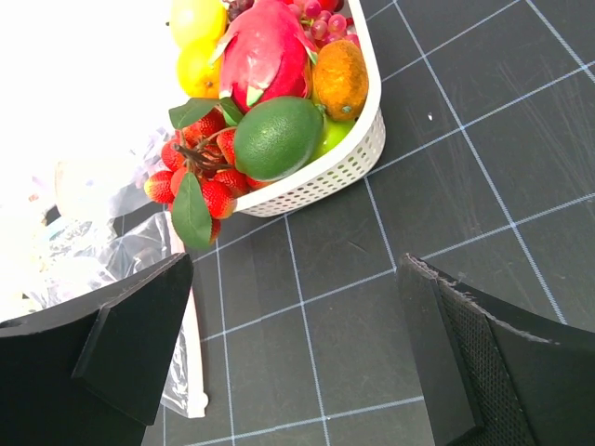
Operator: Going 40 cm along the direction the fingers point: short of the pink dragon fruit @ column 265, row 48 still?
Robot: no
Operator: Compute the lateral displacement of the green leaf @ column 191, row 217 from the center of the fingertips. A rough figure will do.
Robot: Around 10 cm to the left.
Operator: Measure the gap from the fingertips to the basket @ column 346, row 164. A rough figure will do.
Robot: About 21 cm from the basket.
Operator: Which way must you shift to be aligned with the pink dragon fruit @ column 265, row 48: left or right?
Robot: Going by the photo, left.
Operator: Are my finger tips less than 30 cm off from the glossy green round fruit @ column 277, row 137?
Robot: yes
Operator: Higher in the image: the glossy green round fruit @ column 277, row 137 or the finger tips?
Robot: The glossy green round fruit @ column 277, row 137 is higher in the image.
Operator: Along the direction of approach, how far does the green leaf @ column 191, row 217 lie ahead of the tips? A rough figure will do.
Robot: Around 14 cm forward.
